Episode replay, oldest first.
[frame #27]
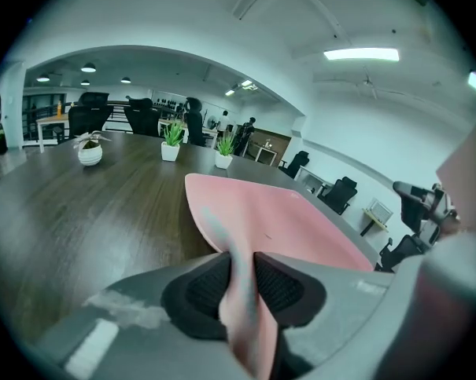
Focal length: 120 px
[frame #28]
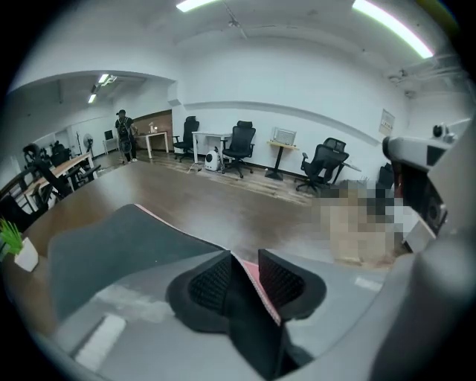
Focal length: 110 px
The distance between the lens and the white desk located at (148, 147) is 99.4 in.
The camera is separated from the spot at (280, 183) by 83.1 in.
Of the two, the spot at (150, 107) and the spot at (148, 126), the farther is the spot at (148, 126).
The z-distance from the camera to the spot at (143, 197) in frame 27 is 6.5 in.
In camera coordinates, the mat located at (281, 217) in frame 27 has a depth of 7.8 in.
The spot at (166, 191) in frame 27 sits 8.0 in from the camera.
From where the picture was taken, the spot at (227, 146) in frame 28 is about 96.6 in away.
